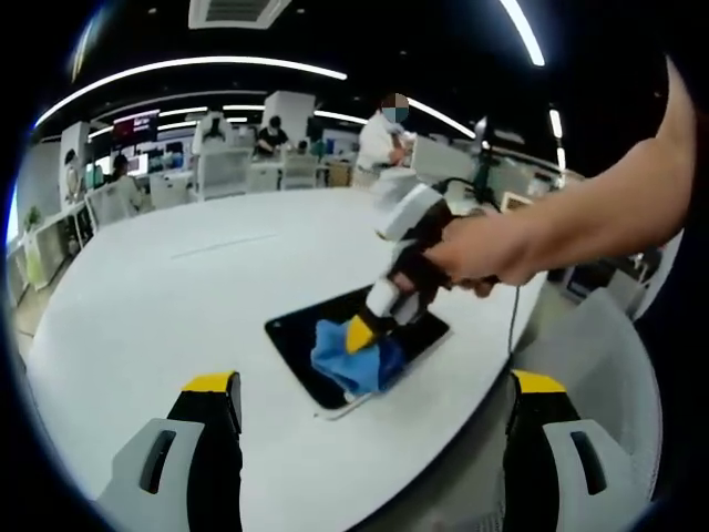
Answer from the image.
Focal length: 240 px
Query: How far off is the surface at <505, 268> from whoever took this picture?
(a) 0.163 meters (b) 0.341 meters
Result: (a)
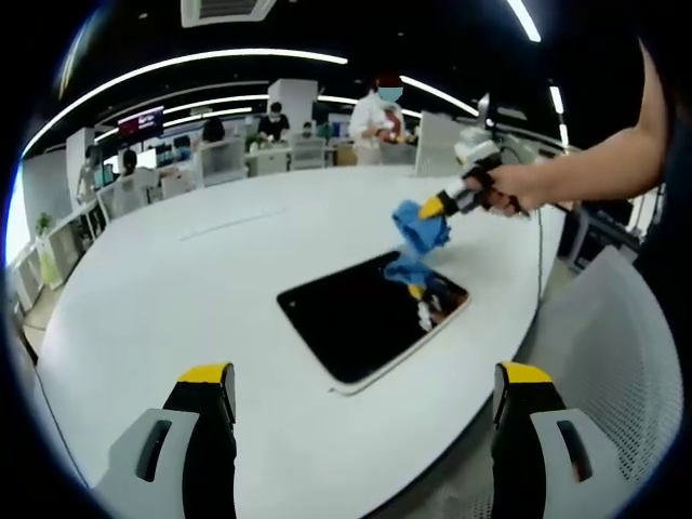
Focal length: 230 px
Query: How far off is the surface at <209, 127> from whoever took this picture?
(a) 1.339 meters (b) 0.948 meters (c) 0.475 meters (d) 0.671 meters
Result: (a)
